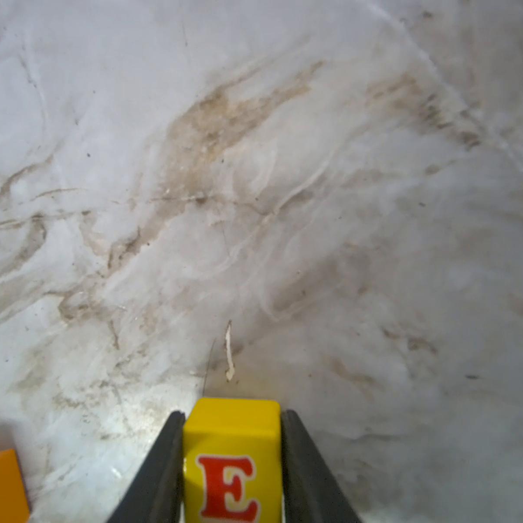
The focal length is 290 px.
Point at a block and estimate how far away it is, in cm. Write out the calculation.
Position in the image: (232, 429)
Endpoints: (184, 460), (280, 460)
Size in pixels = 280 - 184 = 96 px
Real size ≈ 2.6 cm
Depth = focal length · real size / size in pixels = 290 · 2.6 / 96 = 7.9 cm
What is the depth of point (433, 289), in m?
0.088
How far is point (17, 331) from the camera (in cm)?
12.2
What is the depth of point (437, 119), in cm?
8.7
